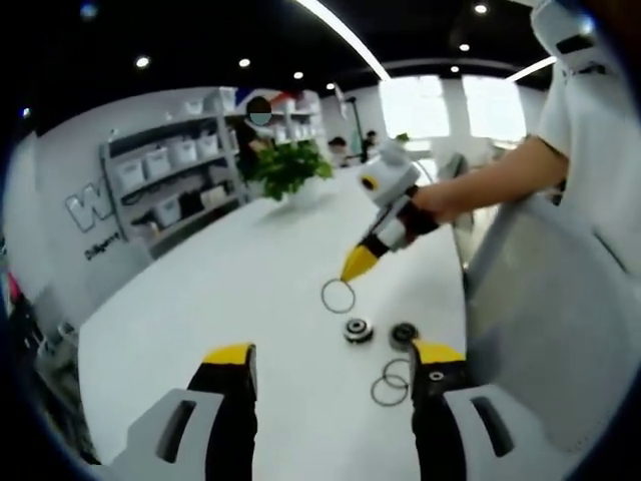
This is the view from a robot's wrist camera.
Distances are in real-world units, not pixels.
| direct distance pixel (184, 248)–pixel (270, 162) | 57.0 centimetres |
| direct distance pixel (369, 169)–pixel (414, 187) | 6.5 centimetres |
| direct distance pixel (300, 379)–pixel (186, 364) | 21.9 centimetres |
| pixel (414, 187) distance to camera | 26.0 centimetres |
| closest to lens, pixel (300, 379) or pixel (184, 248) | pixel (300, 379) |
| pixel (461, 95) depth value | 334.1 centimetres |
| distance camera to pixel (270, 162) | 83.3 centimetres |
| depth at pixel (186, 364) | 27.4 centimetres |
